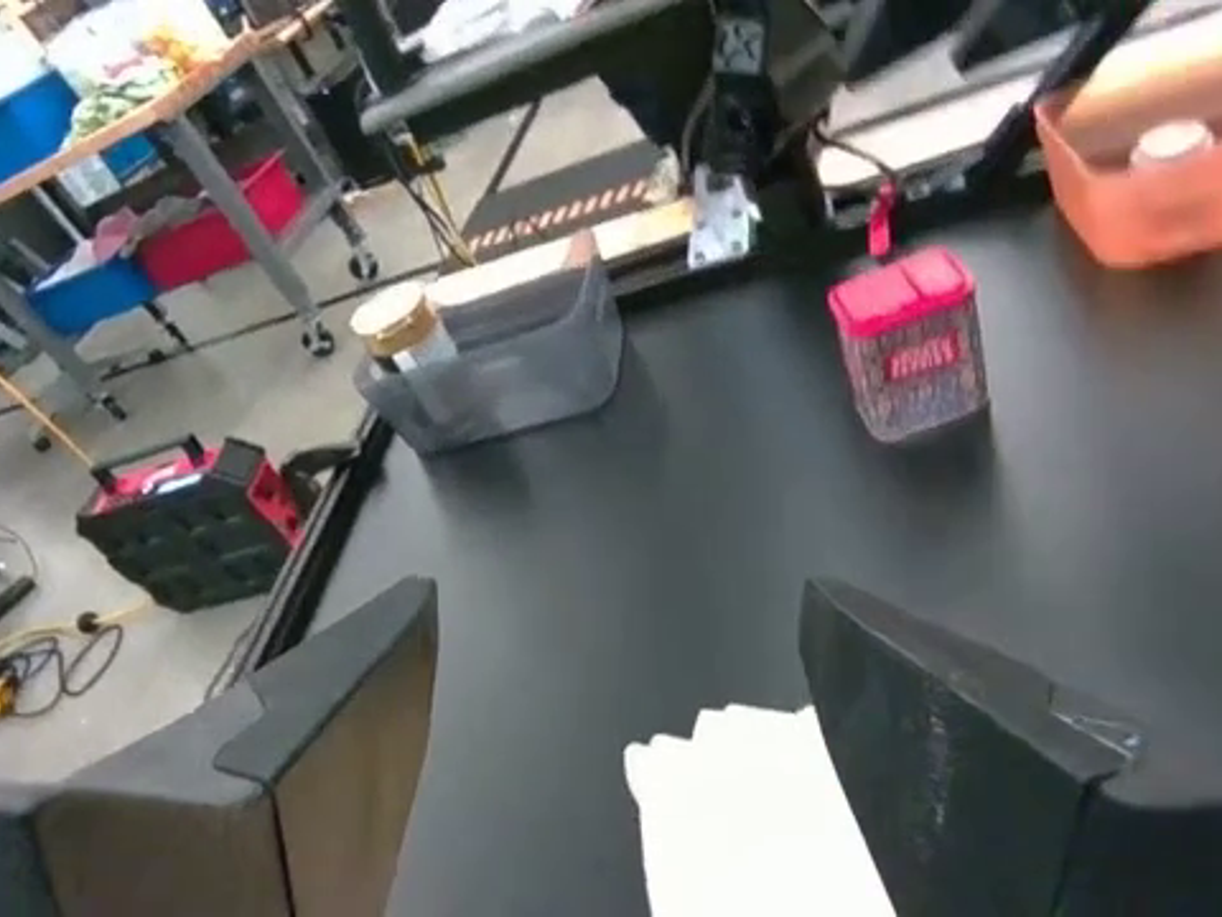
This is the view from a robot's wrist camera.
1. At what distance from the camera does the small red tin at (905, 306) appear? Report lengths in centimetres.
41.9 cm, roughly.
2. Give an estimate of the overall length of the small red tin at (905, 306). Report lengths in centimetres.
I'd put the small red tin at (905, 306) at 9.3 cm.
